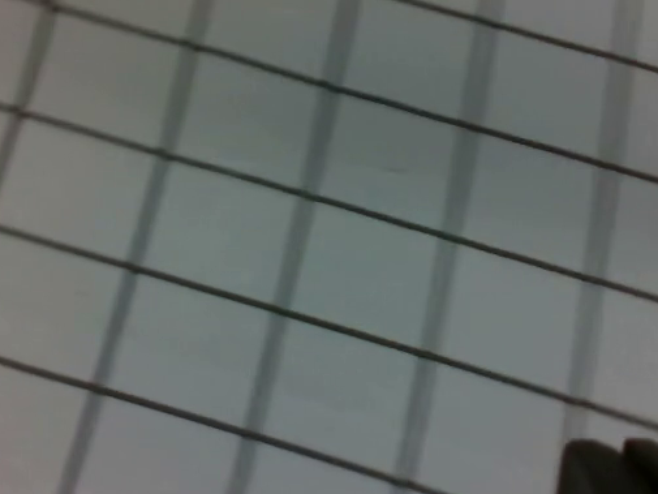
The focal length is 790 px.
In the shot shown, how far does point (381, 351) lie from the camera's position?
0.871ft

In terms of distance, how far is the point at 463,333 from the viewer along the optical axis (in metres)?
0.271

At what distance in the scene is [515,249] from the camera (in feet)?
0.923

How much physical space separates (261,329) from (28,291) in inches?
3.03

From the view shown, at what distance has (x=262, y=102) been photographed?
0.285 m

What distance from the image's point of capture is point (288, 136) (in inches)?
11.12

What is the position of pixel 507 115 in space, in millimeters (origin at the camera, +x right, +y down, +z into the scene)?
(65, -48, 295)

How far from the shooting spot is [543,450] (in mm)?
263

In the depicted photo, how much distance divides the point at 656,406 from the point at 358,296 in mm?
107

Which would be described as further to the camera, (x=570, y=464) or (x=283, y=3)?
(x=283, y=3)

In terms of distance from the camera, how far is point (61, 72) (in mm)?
278

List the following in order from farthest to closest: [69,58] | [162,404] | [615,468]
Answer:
[69,58] → [162,404] → [615,468]

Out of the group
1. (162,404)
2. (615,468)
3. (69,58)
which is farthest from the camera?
(69,58)

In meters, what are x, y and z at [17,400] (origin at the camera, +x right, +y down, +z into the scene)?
(-0.099, 0.049, 0.246)

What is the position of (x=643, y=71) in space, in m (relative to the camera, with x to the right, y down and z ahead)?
(0.117, -0.066, 0.307)

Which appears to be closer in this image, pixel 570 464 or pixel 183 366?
pixel 570 464

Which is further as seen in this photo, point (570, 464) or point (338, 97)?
point (338, 97)

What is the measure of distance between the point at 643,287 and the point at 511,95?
0.083 meters

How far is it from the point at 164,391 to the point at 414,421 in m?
0.083

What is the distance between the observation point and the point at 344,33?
29.6cm

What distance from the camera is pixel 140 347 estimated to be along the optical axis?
0.256 meters

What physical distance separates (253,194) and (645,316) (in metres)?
0.143
